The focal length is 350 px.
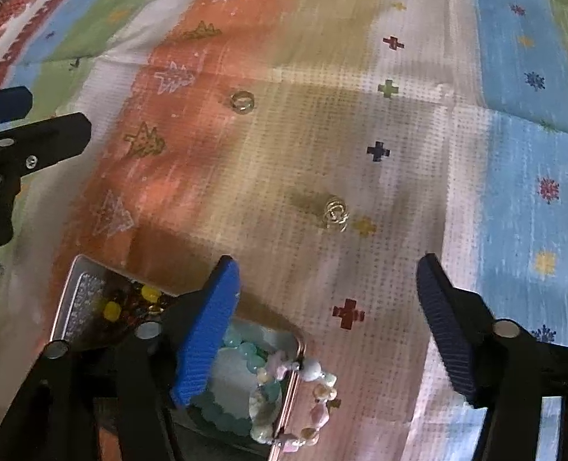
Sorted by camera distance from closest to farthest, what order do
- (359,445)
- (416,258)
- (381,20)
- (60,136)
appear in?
(60,136) → (359,445) → (416,258) → (381,20)

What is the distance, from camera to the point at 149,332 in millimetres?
87

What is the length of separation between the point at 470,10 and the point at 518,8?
0.236ft

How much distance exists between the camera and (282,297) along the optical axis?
22.3cm

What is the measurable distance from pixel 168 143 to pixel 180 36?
0.13 metres

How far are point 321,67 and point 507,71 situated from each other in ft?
0.56

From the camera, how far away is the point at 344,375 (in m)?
0.20

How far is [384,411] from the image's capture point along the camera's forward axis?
0.603 feet

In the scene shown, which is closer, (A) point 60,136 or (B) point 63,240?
(A) point 60,136

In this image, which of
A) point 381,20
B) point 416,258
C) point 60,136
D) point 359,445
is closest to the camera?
point 60,136

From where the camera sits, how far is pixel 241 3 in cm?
30.4

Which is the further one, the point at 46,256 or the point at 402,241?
the point at 46,256

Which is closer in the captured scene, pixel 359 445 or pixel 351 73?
pixel 359 445

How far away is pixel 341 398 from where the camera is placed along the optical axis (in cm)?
19.3

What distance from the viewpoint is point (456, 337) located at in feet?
0.27

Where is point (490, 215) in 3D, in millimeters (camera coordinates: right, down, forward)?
(143, -7, 211)

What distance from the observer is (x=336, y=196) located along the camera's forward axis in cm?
23.4

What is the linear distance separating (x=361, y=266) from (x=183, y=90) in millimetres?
210

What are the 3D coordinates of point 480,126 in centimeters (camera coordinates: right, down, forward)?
(15.0, -7.7, 22.5)

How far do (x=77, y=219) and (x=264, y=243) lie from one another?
6.37 inches

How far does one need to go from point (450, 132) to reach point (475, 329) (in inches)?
7.73

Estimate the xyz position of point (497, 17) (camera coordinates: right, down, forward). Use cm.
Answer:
(22.0, -21.9, 25.8)

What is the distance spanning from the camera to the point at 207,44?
0.29m
